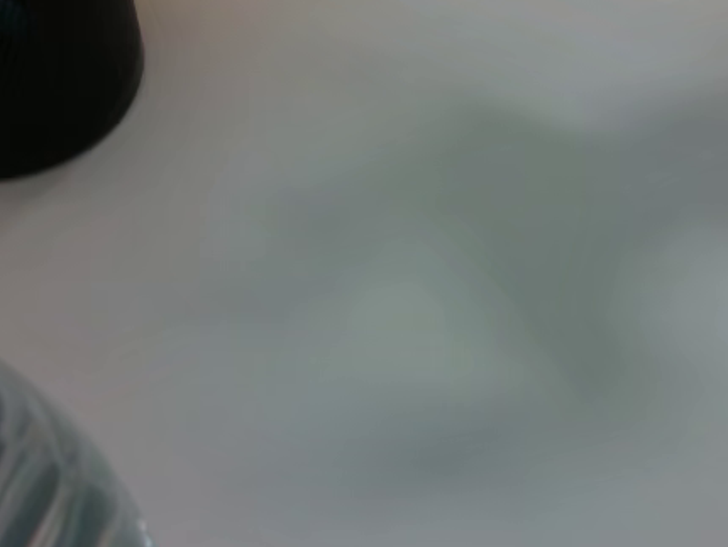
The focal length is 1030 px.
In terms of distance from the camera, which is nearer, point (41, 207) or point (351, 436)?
point (351, 436)

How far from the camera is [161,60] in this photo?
28.8 centimetres

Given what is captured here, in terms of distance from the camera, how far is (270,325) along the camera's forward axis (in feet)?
0.808

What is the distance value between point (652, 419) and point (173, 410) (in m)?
0.110

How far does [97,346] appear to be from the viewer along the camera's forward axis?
24.2cm

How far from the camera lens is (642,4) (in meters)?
0.306

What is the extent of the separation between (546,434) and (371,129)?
0.096m

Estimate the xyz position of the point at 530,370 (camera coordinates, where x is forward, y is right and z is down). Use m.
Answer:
(0.242, 0.039, 0.023)

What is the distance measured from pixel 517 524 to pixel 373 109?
12.0 cm

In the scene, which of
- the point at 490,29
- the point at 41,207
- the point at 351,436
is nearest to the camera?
the point at 351,436

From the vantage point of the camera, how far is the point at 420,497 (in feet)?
0.739

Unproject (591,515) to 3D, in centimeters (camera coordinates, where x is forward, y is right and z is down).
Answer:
(22.4, 5.0, 5.3)

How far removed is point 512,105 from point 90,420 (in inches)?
5.46

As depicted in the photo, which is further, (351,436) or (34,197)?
(34,197)

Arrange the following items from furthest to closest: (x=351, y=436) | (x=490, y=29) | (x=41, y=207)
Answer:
(x=490, y=29), (x=41, y=207), (x=351, y=436)

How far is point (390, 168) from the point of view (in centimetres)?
27.2

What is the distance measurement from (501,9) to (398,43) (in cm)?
3.4

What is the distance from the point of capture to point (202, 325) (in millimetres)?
246

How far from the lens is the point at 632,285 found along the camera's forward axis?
255mm

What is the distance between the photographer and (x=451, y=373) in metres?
0.241

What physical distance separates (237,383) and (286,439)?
18mm

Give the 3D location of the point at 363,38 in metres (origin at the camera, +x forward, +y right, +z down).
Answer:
(0.296, 0.000, -0.067)

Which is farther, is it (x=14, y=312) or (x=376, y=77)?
(x=376, y=77)
